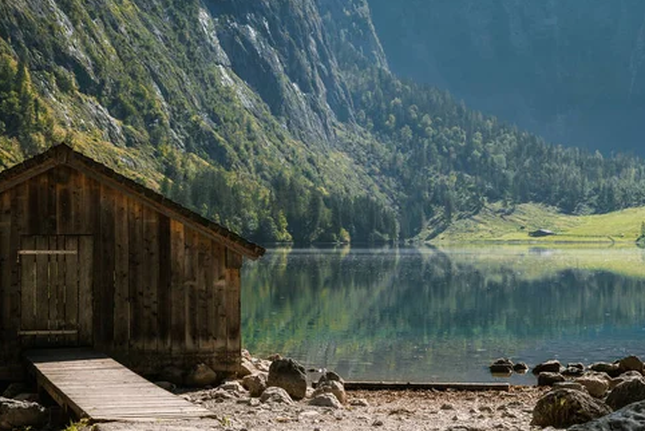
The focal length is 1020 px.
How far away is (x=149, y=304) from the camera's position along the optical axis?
72.2 ft

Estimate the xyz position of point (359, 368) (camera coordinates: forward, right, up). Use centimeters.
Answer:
(3436, 124, -516)

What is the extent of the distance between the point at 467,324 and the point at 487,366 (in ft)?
54.1

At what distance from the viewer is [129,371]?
61.3ft

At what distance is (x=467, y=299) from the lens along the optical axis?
2735 inches

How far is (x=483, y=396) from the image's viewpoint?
77.1 feet

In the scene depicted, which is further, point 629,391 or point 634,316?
point 634,316

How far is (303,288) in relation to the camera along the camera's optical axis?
252 feet

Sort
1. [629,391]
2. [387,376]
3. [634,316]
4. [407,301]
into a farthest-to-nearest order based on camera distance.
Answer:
[407,301] > [634,316] > [387,376] > [629,391]

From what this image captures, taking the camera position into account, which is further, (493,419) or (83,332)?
(83,332)

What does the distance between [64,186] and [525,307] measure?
45552 mm

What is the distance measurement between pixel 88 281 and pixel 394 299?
159 ft

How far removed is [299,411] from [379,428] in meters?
2.23

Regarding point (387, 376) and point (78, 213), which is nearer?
point (78, 213)

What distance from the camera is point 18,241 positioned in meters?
21.2

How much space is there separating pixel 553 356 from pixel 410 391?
1581cm

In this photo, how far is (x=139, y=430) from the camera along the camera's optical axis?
1369cm

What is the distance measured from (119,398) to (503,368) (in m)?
20.3

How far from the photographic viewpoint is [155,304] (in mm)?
22057

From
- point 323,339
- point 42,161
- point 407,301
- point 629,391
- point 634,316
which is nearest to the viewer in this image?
point 629,391

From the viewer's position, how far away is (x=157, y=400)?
15.8m

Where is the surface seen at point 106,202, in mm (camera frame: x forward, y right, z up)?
(21791, -4607, 270)

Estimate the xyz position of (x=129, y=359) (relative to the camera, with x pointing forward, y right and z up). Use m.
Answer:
(21.72, -4.12, -3.06)
